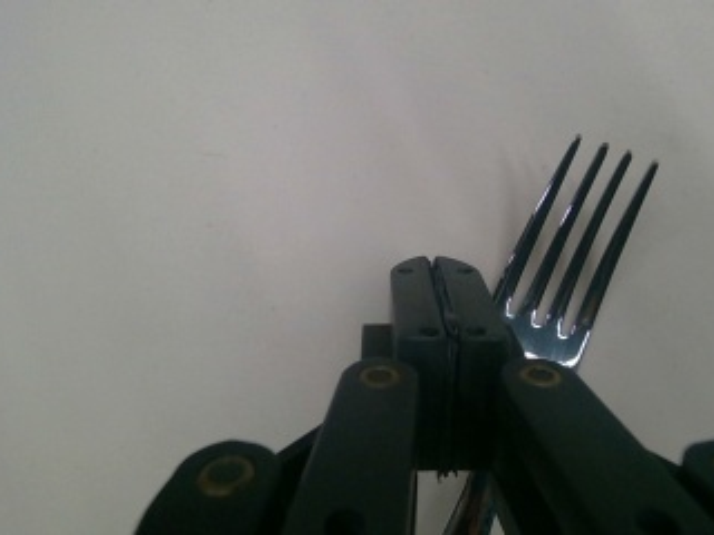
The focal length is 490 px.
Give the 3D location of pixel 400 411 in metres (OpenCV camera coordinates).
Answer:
(0.006, 0.019, 0.062)

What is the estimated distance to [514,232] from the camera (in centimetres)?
12.1

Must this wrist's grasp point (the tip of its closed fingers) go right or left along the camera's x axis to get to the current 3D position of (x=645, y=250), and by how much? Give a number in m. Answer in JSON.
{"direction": "right", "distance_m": 0.055}

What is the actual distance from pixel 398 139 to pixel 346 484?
0.098 meters

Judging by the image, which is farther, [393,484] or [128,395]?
[128,395]

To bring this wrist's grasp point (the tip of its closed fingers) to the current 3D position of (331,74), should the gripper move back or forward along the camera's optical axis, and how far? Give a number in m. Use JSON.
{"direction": "forward", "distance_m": 0.024}

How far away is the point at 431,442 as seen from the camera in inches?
2.93

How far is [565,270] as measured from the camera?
0.112 m

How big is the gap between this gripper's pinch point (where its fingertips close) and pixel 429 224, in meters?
0.022

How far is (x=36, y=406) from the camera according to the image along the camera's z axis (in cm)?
13.4

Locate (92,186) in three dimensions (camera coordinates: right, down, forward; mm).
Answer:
(-74, -23, 141)

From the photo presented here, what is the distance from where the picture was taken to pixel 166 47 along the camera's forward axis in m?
0.145

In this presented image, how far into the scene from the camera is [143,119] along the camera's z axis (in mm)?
142

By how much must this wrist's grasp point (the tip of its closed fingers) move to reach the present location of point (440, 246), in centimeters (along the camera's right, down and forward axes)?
(0.5, -1.2, 1.2)

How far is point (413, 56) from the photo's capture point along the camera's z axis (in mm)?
132

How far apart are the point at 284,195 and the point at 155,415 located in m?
0.066

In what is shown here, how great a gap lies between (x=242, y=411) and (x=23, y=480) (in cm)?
6.1

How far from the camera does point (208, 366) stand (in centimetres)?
12.8

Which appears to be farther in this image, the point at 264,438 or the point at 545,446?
the point at 264,438

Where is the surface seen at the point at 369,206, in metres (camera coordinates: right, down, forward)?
(0.004, -0.016, 0.128)

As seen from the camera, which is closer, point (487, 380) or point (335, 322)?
point (487, 380)

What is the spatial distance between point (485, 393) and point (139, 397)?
95 mm

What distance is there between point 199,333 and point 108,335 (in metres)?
0.026

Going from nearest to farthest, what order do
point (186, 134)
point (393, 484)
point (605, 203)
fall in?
1. point (393, 484)
2. point (605, 203)
3. point (186, 134)

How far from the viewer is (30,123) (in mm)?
147

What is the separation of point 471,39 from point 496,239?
0.056m

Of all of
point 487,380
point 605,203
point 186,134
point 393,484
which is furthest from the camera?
point 186,134
